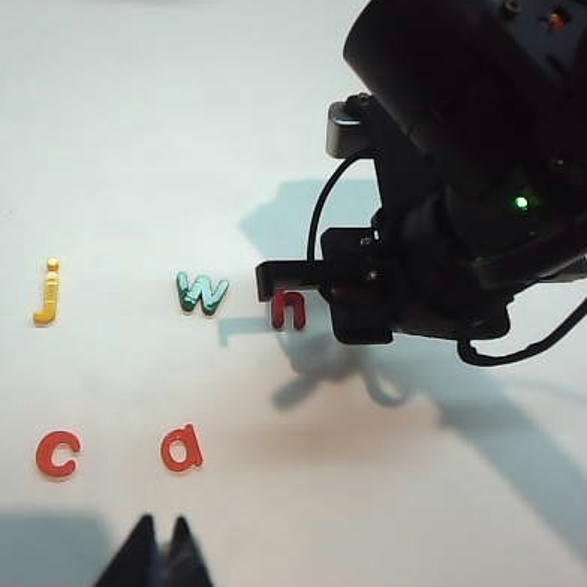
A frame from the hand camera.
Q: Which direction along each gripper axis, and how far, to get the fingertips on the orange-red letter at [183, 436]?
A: left: 18 millimetres; down: 187 millimetres; forward: 224 millimetres
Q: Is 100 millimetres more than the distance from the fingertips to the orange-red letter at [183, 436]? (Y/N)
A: N
